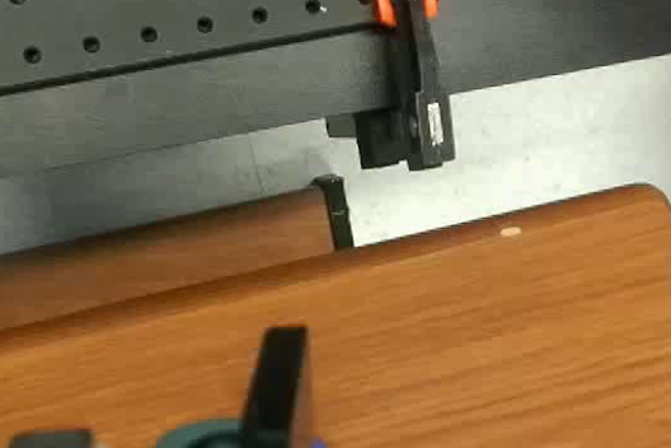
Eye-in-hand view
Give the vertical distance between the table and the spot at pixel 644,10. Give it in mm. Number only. 0
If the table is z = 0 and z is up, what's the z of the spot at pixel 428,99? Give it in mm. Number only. 15
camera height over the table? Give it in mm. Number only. 445
